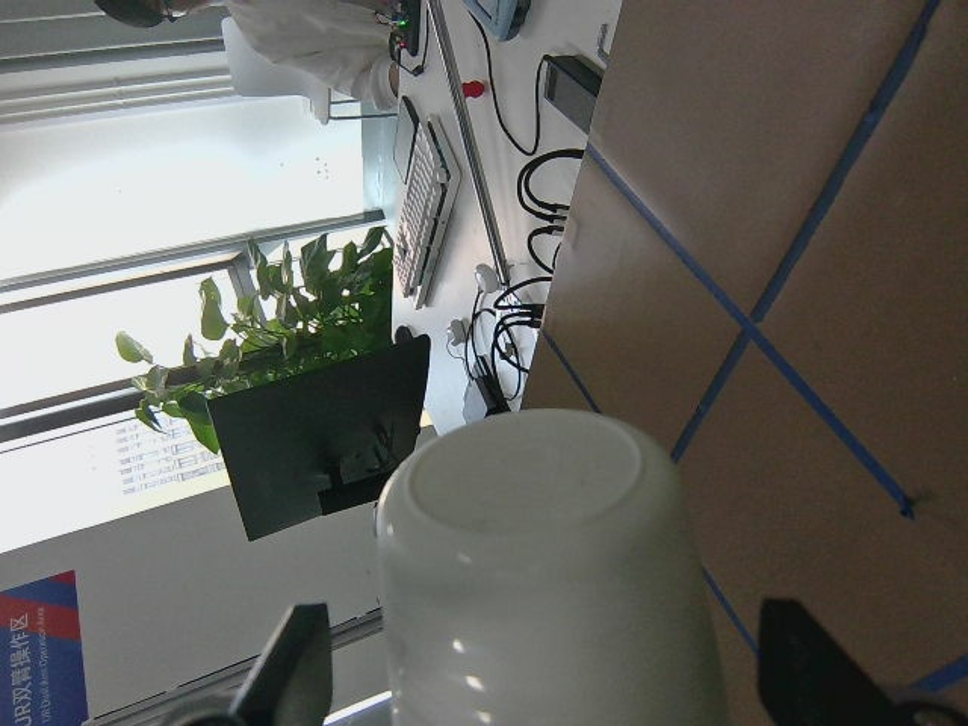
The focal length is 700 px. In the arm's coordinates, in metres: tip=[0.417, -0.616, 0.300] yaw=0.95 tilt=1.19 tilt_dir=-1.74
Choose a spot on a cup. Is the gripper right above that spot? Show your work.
Cup: at (545, 577)
Where the gripper would land: right of the picture
Offset right in the picture ≈ 0.008 m (measured parallel to the ground, though from here the point appears left of the landing spot)
Offset up in the picture ≈ 0.020 m
Picture right, in the arm's axes = (cos(yaw), sin(yaw)) = (cos(0.95), sin(0.95)) = (0.582, 0.813)
Picture up, in the arm's axes = (-sin(yaw), cos(yaw)) = (-0.813, 0.582)
Move = offset right × picture right + offset up × picture up = 0.008 × (0.582, 0.813) + 0.020 × (-0.813, 0.582) = (-0.012, 0.018) m
Goal = tip + move = (0.417, -0.616) + (-0.012, 0.018) = (0.405, -0.598) m
Length of the move = √((-0.012)² + 0.018²) = 0.022 m
Lined up (within 0.02 m)? 0.022 ≥ 0.02, so no
